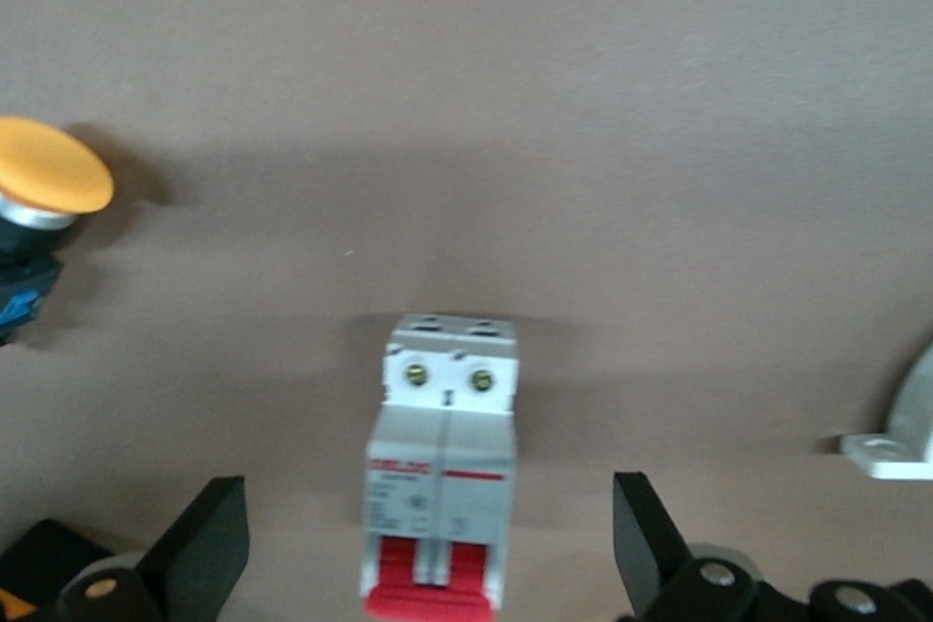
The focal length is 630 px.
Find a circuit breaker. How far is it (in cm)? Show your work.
Pixel: (439, 492)
Opposite edges: (367, 464), (514, 475)
Apparent size = √((514 - 367)² + (475 - 464)²) = 147 px
True size ≈ 3.6 cm
Distance from the camera = focal length · true size / apparent size = 630 · 3.6 / 147 = 15.4 cm
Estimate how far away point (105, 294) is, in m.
0.213
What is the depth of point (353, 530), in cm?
22.8
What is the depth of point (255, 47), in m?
0.195
